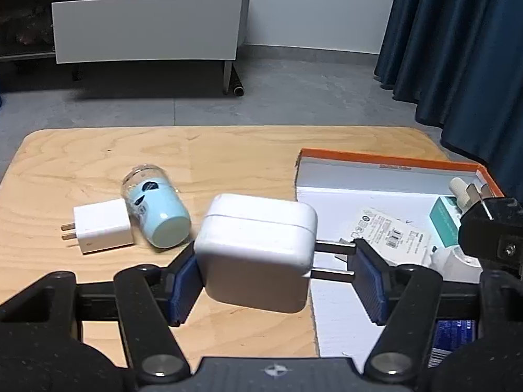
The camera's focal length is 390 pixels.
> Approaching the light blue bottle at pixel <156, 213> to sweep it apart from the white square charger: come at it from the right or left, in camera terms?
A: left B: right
B: right
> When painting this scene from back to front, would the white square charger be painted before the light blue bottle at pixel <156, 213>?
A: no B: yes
A: no
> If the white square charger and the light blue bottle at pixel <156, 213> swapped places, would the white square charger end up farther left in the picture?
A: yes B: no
A: yes
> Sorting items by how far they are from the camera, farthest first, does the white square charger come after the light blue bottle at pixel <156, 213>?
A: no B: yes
B: yes
